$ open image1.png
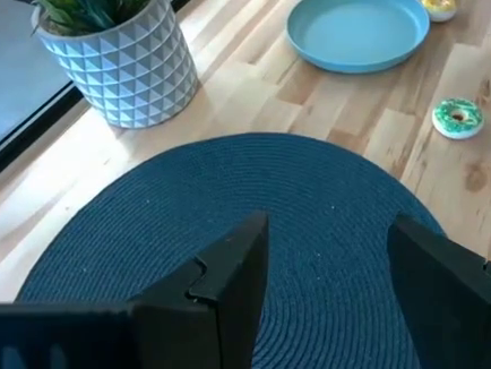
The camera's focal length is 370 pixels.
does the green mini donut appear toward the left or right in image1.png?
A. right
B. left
A.

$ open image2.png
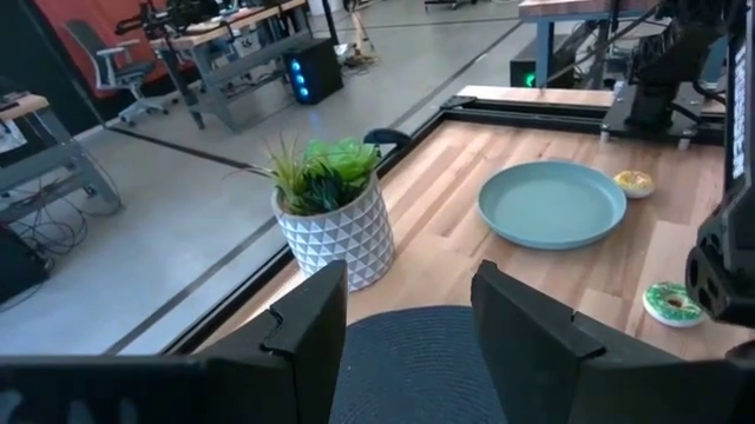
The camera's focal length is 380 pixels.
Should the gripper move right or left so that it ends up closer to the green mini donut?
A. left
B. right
B.

